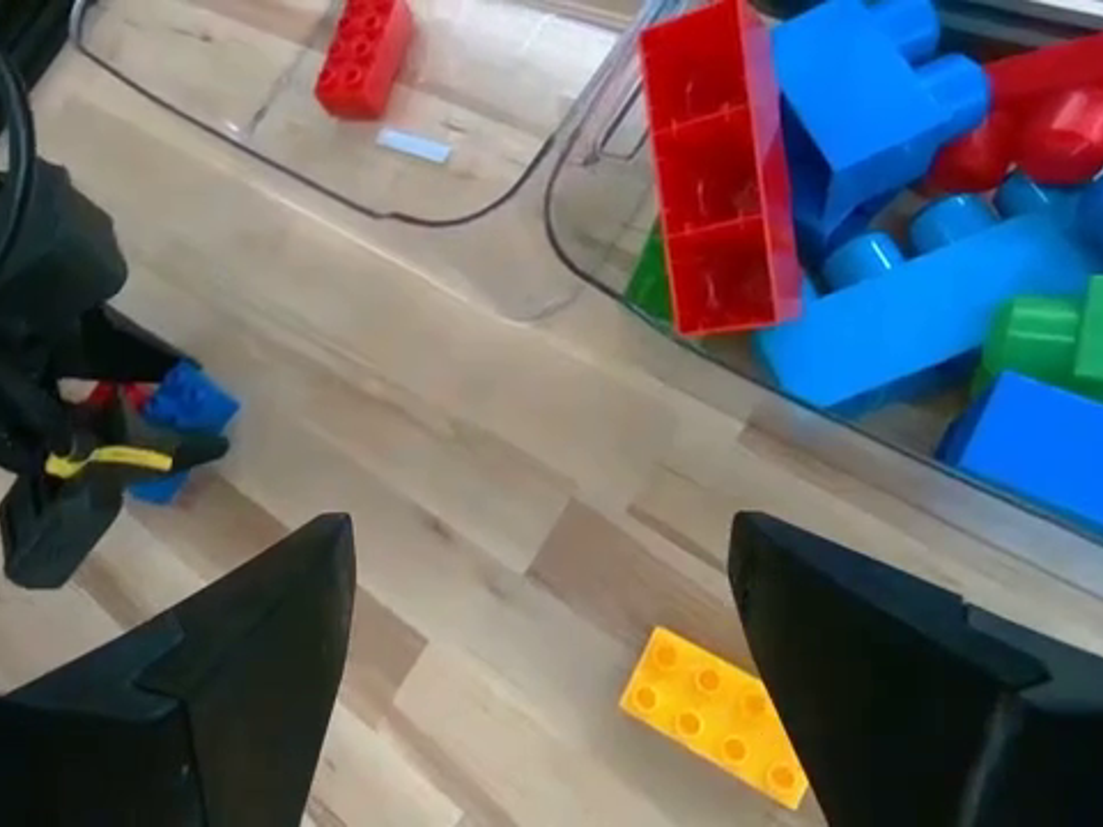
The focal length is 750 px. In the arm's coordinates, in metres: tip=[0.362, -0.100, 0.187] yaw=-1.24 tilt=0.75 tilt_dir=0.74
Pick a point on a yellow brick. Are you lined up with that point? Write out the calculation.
Yellow brick: at (692, 697)
Going straight down, the gripper lands at: (687, 617)
Gap right in the image ≈ 0.001 m
Gap up in the image ≈ -0.028 m
Image right, in the arm's axes = (cos(yaw), sin(yaw)) = (cos(-1.24), sin(-1.24)) = (0.325, -0.946)
Image up, in the arm's axes = (-sin(yaw), cos(yaw)) = (0.946, 0.325)
Move = gap right · image right + gap up · image up = 0.001 · (0.325, -0.946) + (-0.028) · (0.946, 0.325) = (-0.026, -0.010) m
Goal = tip + move = (0.362, -0.100) + (-0.026, -0.010) = (0.336, -0.110) m
Distance to move = √((-0.026)² + (-0.010)²) = 0.028 m
Lined up (within 0.02 m)? 0.028 ≥ 0.02, so no
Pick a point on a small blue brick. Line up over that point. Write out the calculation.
Small blue brick: at (904, 322)
Going straight down, the gripper lands at: (687, 617)
Gap right in the image ≈ 0.083 m
Gap up in the image ≈ 0.093 m
Image right, in the arm's axes = (cos(yaw), sin(yaw)) = (cos(-1.24), sin(-1.24)) = (0.325, -0.946)
Image up, in the arm's axes = (-sin(yaw), cos(yaw)) = (0.946, 0.325)
Move = gap right · image right + gap up · image up = 0.083 · (0.325, -0.946) + 0.093 · (0.946, 0.325) = (0.115, -0.048) m
Goal = tip + move = (0.362, -0.100) + (0.115, -0.048) = (0.477, -0.148) m
Distance to move = √(0.115² + (-0.048)²) = 0.125 m
Already lined up (within 0.02 m)? 0.125 ≥ 0.02, so no
